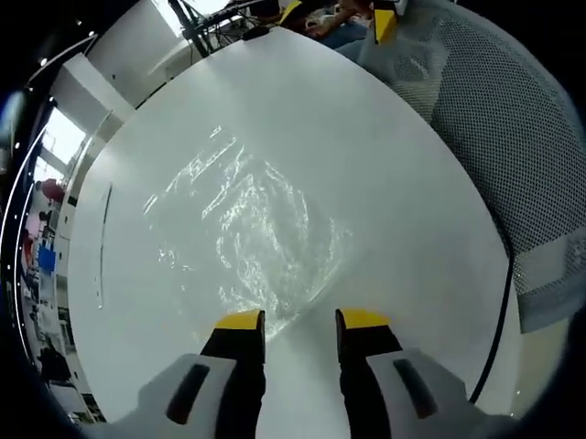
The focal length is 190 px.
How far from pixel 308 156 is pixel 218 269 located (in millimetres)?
136

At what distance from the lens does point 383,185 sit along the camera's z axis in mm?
153

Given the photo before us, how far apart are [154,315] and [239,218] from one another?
166mm

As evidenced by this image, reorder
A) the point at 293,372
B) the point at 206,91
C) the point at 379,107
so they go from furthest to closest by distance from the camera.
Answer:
the point at 206,91 → the point at 379,107 → the point at 293,372

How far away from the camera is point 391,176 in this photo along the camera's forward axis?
15.4 cm

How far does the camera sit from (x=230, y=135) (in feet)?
0.726

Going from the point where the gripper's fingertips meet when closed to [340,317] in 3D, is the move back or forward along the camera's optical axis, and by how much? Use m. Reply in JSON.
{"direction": "back", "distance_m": 0.031}

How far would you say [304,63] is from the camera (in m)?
0.254

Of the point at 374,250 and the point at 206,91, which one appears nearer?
the point at 374,250

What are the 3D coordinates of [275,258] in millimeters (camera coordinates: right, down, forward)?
(-19, 31, 155)

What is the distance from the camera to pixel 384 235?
0.140m

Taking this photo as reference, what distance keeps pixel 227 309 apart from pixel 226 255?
1.93 inches

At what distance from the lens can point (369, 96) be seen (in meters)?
0.193

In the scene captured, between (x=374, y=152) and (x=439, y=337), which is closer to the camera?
(x=439, y=337)

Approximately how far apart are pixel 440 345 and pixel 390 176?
0.153 m

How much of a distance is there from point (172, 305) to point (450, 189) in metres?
0.301

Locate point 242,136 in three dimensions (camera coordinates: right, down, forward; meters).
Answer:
(-0.068, -0.101, 0.214)

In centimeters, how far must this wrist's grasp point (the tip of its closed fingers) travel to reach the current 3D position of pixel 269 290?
3.1

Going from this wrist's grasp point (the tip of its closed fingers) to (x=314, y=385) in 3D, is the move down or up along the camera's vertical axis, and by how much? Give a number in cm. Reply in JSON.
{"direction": "down", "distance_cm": 8.0}

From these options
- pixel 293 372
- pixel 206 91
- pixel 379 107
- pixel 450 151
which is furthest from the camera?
pixel 206 91

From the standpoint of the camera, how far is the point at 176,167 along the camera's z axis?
0.231m

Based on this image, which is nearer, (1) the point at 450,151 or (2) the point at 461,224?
(2) the point at 461,224

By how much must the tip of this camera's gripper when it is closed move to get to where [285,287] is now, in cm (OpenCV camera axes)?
(-0.7, 0.2, 2.1)

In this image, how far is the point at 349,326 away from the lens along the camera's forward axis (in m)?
0.084

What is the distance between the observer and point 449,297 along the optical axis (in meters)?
0.109

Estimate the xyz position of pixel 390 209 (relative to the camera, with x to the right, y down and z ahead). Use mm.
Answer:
(75, -8, 145)

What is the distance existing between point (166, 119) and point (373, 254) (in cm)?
46.5
